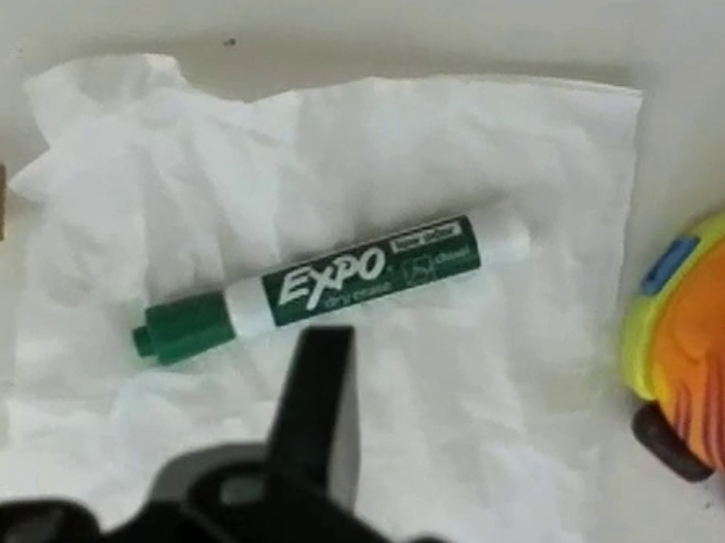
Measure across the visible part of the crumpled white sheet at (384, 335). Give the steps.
Physical size: about 18.1 cm
Opposite edges: (19, 303), (612, 355)
Size in the image = sqrt((612 - 19)^2 + (355 - 303)^2) = 595 px
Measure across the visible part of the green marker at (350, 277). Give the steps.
Physical size: about 11.8 cm
Opposite edges: (136, 343), (524, 225)
Size in the image = sqrt((524 - 136)^2 + (343 - 225)^2) = 406 px
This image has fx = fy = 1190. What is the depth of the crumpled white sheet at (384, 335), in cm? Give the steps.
Depth = focal length * physical size / size in the image = 1190 * 18.1 / 595 = 36.2 cm
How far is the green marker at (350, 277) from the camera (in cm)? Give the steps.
Depth = focal length * physical size / size in the image = 1190 * 11.8 / 406 = 34.6 cm
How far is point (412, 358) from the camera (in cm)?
36.7
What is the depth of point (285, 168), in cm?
34.3
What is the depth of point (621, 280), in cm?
37.9
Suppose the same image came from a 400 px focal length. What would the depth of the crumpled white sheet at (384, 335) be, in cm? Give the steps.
Depth = focal length * physical size / size in the image = 400 * 18.1 / 595 = 12.2 cm
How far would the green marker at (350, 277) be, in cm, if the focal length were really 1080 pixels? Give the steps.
Depth = focal length * physical size / size in the image = 1080 * 11.8 / 406 = 31.4 cm
